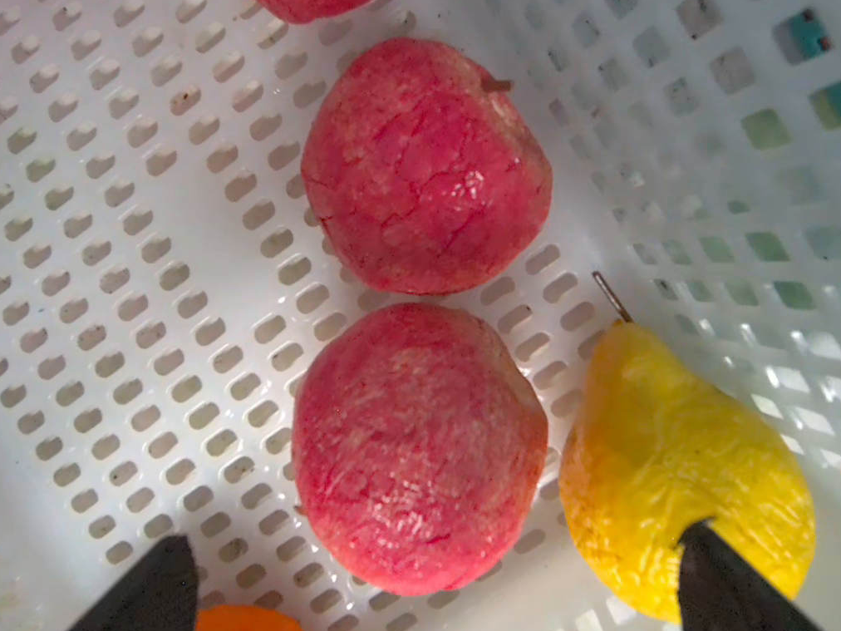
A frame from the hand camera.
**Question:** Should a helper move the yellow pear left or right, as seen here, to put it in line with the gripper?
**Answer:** left

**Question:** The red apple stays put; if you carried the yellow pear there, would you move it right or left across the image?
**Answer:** left

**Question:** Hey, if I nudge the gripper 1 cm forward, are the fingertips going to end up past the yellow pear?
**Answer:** no

